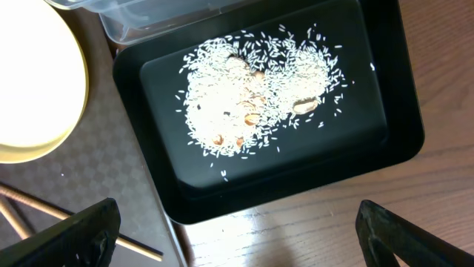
<question>Does the black tray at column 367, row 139 lie on the left-hand or right-hand side of the gripper? Tell me briefly.</question>
<answer>Right, that's it.</answer>
<question>How far left/right must the TCP travel to sit in line with the yellow plate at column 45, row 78? Answer in cm. Tell me briefly.</question>
<answer>Around 21.1 cm to the left.</answer>
<question>Determine, in the wrist camera frame, whether the TCP must shift up or down to point straight at the yellow plate. Answer in a sentence.</question>
<answer>It's up.</answer>
<question>Is the yellow plate beyond where the jaws end up after a 13 cm advance along their pointing direction? Reply YES or NO.</question>
<answer>YES</answer>
